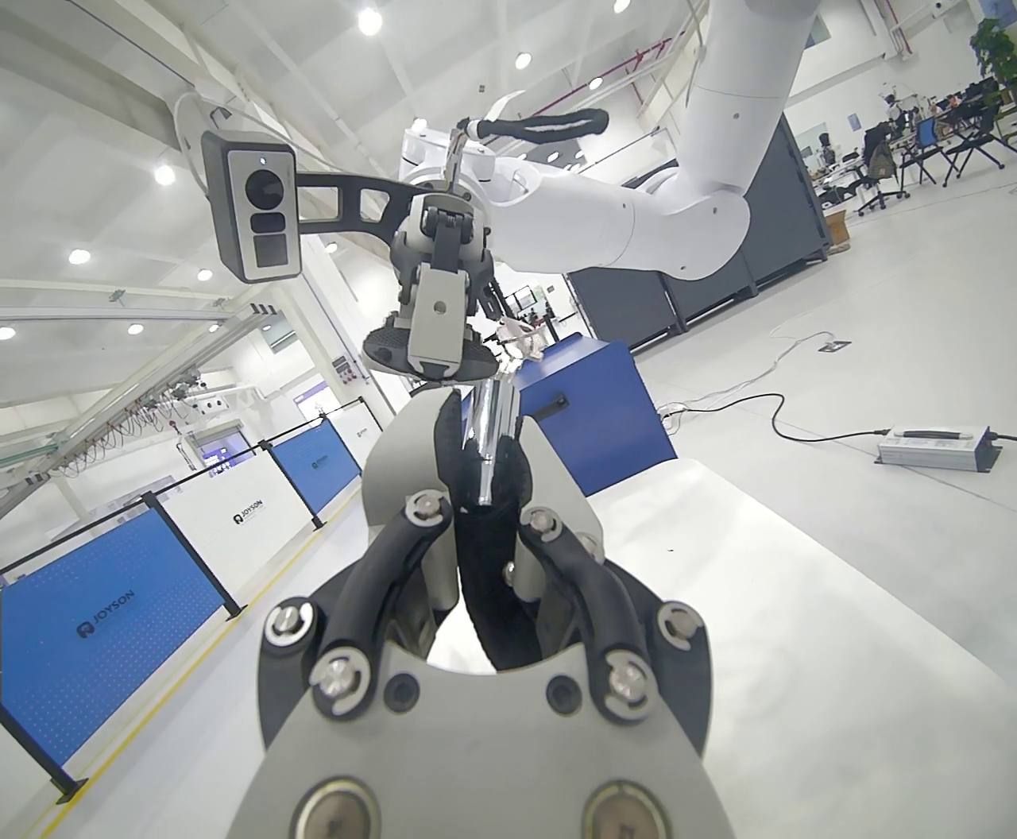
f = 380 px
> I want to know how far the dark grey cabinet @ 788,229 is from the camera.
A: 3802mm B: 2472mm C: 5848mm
A
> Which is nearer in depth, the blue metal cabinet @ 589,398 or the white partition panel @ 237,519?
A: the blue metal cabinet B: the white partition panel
A
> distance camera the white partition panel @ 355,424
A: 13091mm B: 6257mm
B
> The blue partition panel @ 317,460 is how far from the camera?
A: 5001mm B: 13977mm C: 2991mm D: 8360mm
A
